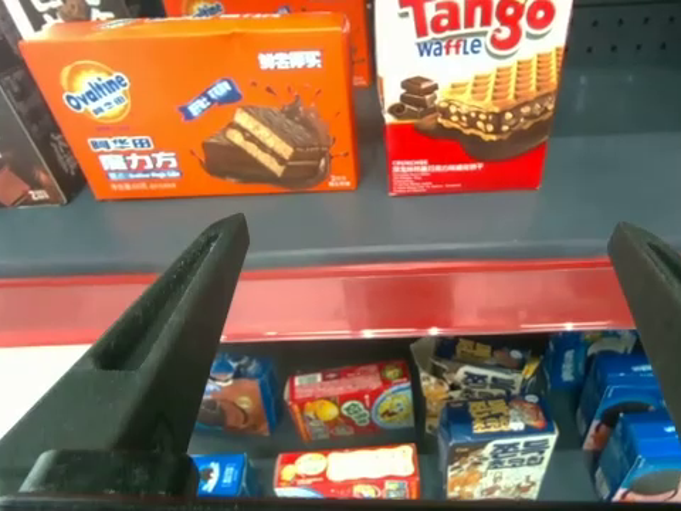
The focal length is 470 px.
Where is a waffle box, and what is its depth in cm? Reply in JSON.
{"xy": [468, 54], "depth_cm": 24.1}
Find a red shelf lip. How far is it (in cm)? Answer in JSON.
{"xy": [548, 295], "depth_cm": 25.4}
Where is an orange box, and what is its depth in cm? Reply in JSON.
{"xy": [200, 105], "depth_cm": 26.4}
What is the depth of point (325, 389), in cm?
57.1
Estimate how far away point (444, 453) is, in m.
0.464
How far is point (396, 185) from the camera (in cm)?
29.0
